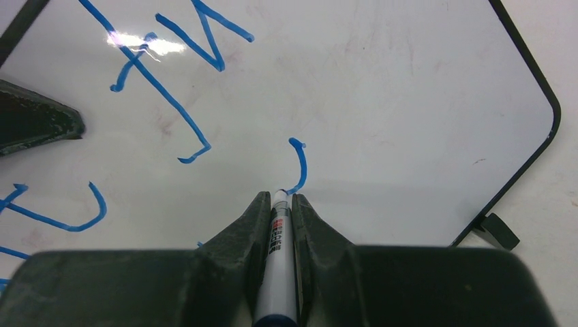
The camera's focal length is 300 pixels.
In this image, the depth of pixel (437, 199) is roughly 21 centimetres.
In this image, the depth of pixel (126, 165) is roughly 16 centimetres.
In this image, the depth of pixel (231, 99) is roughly 16 centimetres.
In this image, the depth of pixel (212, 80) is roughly 15 centimetres.
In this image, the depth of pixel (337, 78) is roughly 17 centimetres.
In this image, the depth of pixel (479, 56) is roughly 18 centimetres.
